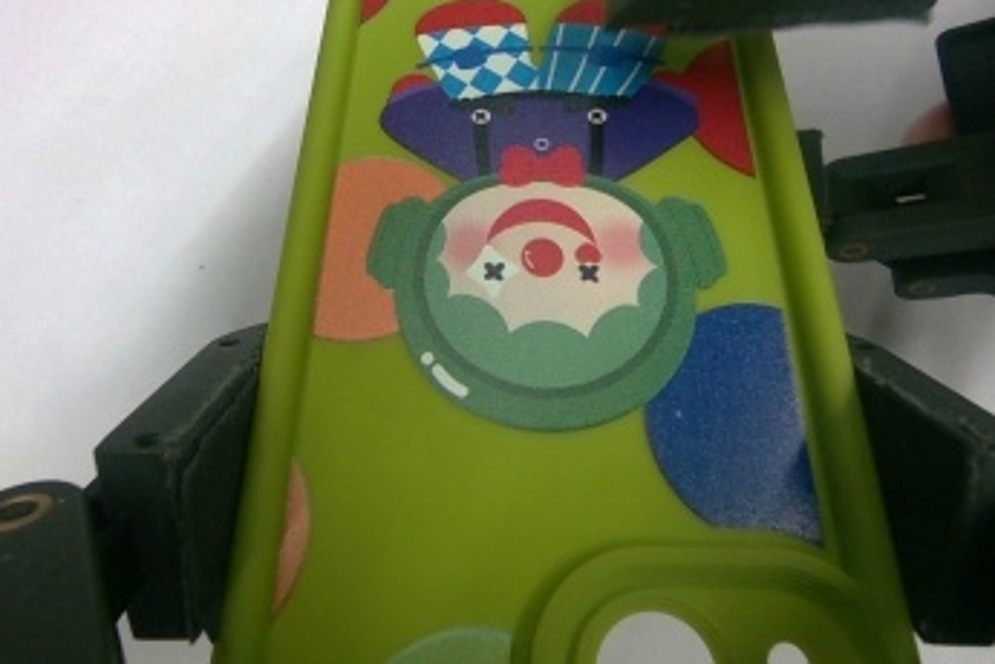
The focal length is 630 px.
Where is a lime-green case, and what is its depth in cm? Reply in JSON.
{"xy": [560, 454], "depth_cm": 7.0}
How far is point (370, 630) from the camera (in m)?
0.064
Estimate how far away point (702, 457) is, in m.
0.070
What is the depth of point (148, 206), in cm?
17.5
